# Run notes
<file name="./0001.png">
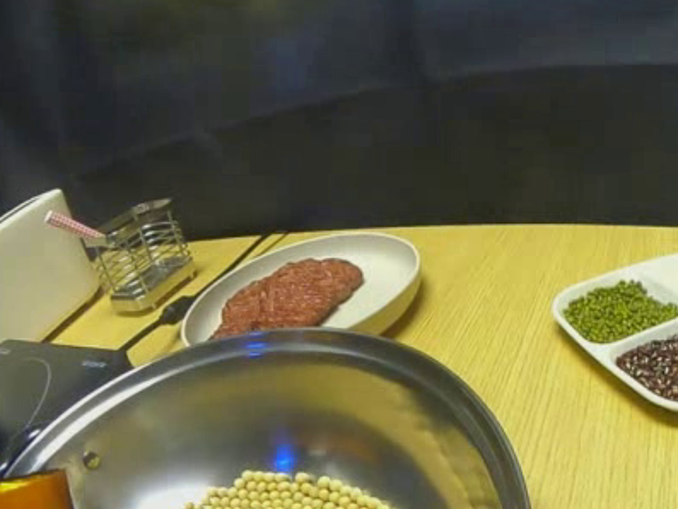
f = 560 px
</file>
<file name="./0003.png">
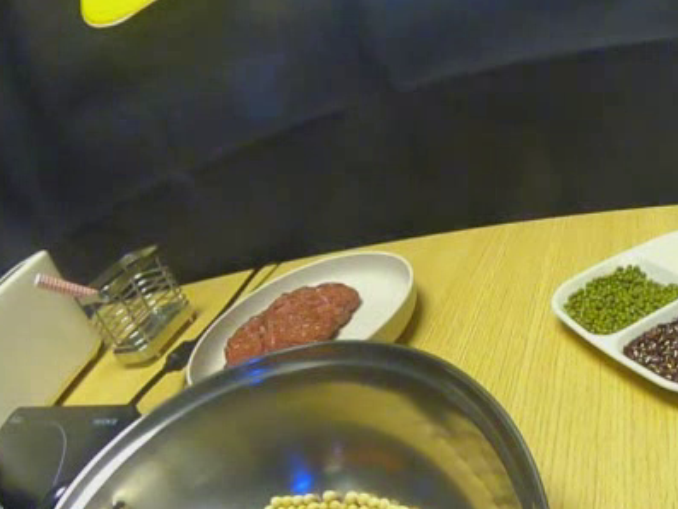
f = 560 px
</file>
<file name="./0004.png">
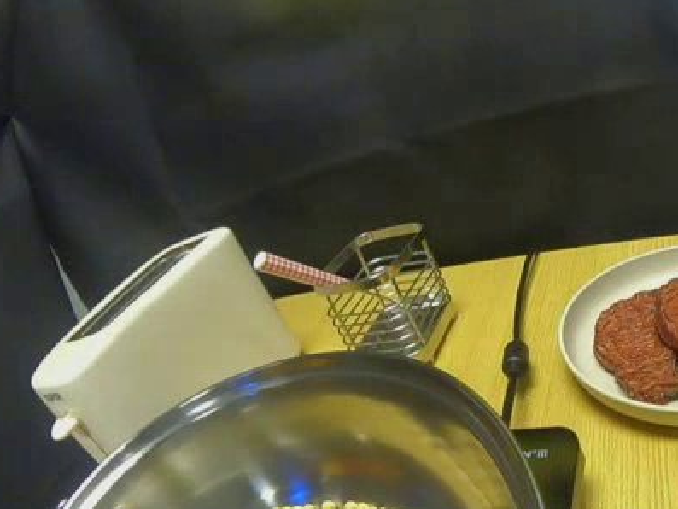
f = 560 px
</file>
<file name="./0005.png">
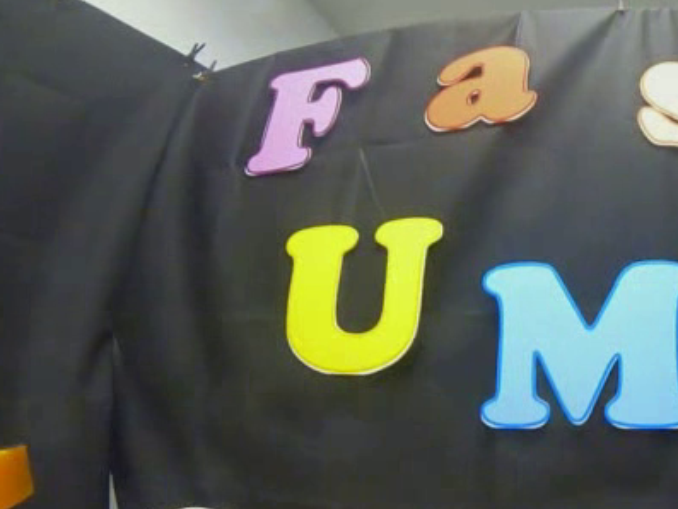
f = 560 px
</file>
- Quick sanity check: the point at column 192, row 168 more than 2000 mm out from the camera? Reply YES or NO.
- NO
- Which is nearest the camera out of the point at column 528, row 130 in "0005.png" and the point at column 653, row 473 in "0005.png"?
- the point at column 653, row 473 in "0005.png"
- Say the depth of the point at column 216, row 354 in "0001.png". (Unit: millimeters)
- 304 mm
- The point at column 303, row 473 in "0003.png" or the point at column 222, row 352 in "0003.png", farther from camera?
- the point at column 222, row 352 in "0003.png"
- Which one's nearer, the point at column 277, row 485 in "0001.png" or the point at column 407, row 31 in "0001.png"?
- the point at column 277, row 485 in "0001.png"
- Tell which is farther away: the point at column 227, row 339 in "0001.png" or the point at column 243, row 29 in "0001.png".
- the point at column 243, row 29 in "0001.png"
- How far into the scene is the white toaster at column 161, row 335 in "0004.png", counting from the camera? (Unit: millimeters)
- 400 mm
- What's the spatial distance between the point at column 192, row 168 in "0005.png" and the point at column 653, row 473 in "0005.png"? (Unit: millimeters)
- 1311 mm
